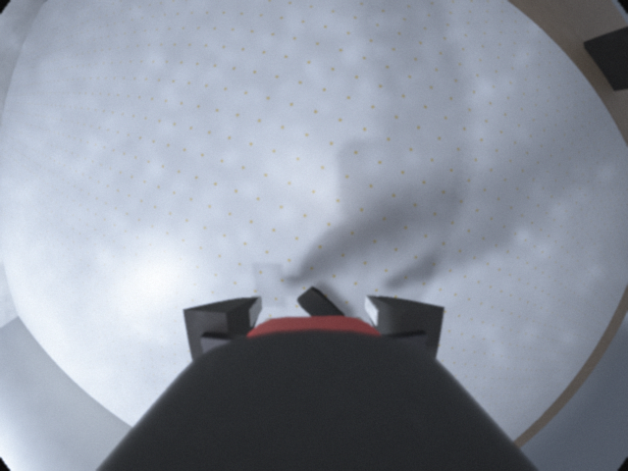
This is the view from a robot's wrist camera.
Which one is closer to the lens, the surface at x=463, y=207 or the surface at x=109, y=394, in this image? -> The surface at x=463, y=207.
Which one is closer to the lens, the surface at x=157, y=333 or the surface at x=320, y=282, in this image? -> The surface at x=320, y=282.
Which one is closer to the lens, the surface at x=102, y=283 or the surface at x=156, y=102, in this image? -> The surface at x=156, y=102.
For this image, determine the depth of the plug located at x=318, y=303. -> 168 mm.
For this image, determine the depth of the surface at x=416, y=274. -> 166 mm.
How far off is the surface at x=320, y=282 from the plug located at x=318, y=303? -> 16 mm.
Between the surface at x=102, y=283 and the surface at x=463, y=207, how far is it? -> 358 mm.
